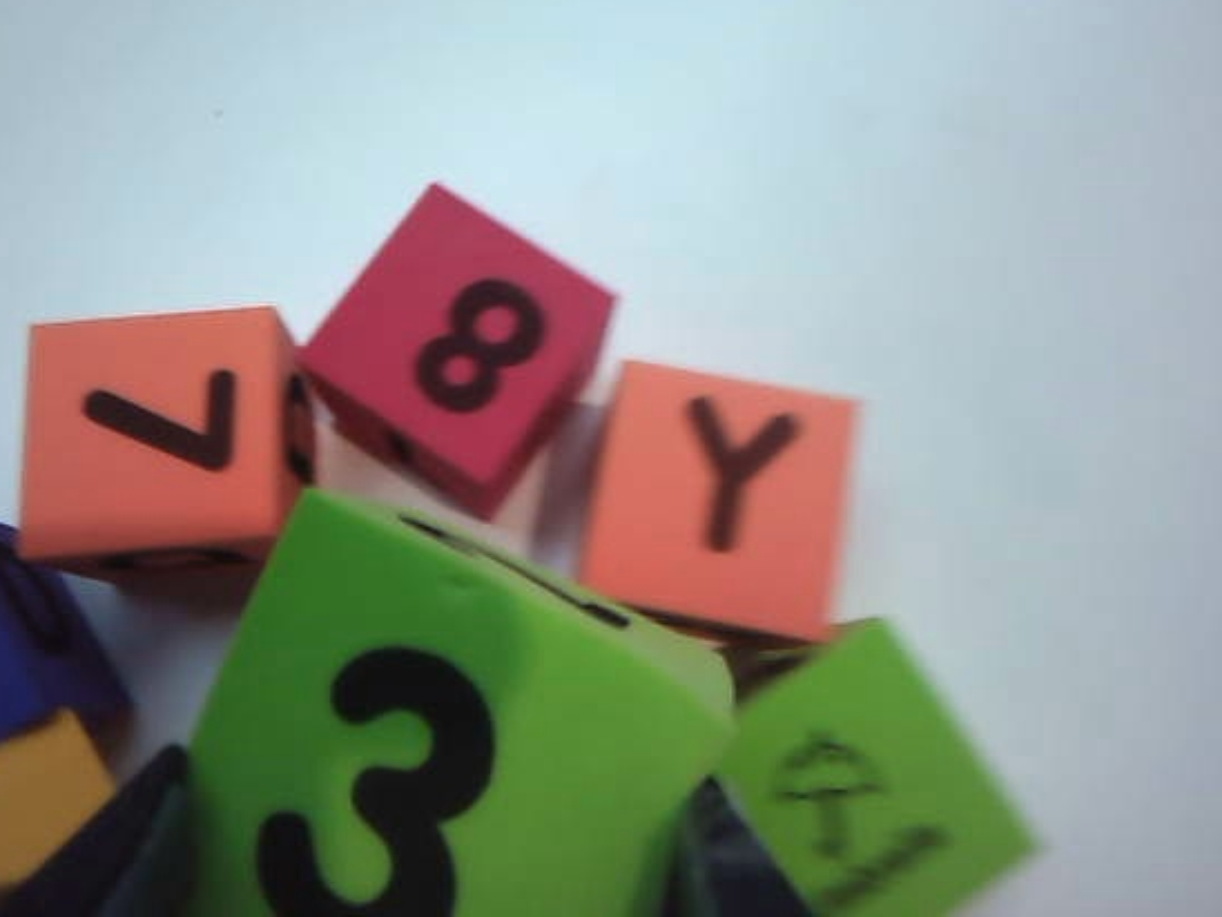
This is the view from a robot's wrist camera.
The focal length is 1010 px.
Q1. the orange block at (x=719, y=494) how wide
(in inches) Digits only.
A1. 2.0

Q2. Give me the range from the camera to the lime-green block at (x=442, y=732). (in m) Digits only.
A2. 0.096

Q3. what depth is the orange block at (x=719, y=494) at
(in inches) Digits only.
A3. 8.0

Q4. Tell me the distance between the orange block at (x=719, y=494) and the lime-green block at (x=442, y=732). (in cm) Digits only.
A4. 11.9

